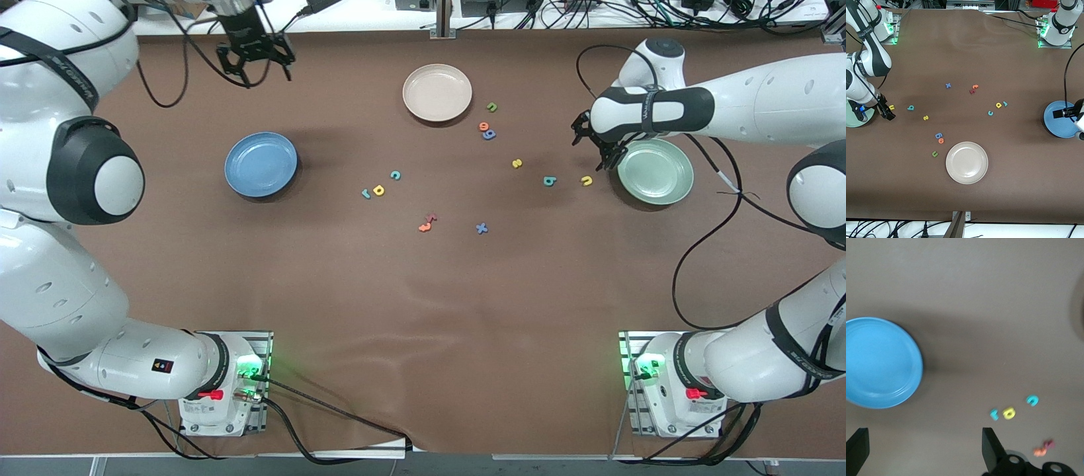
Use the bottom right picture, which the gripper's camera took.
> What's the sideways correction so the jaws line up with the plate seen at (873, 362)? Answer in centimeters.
12.7 cm to the left
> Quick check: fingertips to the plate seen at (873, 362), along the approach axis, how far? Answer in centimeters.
24.2 cm
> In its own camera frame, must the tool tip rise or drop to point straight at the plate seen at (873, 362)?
Up
